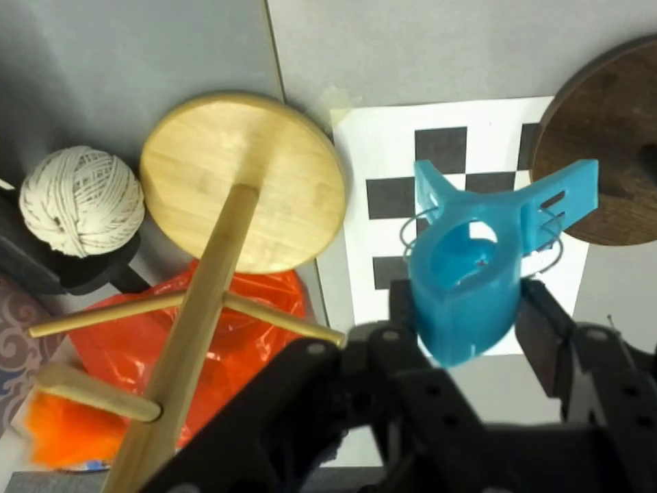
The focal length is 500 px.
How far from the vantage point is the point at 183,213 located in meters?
0.421

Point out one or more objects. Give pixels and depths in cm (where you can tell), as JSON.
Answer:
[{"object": "checkerboard sheet", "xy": [381, 239], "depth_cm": 44.0}, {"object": "string ball", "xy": [81, 201]}]

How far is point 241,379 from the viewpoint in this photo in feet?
1.558

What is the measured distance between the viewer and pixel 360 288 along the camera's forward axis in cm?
47.8

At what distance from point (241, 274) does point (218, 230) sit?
4.65 inches

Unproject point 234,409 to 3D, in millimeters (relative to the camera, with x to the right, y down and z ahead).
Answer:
(-18, 32, 100)

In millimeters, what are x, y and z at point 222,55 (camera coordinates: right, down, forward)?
(-72, -132, 355)

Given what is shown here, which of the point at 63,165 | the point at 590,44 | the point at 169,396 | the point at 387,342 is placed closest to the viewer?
the point at 387,342

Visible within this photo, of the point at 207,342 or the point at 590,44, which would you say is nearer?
the point at 207,342

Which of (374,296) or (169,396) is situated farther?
(374,296)

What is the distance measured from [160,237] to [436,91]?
26.7 centimetres

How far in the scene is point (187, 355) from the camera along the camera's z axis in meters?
0.264

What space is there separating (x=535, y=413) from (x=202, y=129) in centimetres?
48.1

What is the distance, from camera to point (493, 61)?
0.341 metres

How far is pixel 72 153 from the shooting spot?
37.4 cm

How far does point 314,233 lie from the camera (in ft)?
1.376

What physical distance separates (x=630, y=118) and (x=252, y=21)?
270mm

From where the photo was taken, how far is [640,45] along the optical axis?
312mm
